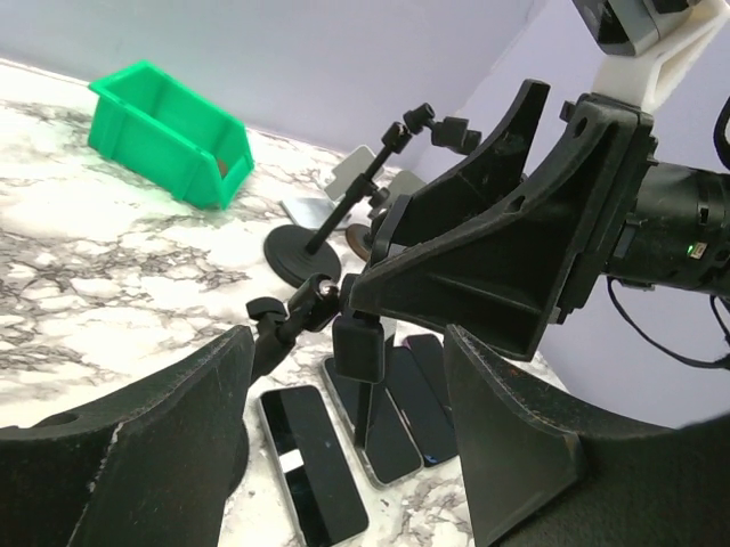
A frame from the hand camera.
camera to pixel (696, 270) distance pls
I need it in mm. 194
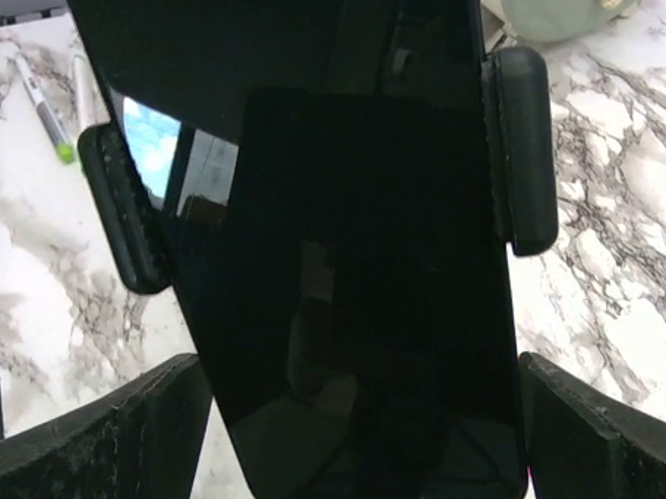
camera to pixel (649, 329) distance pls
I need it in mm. 334
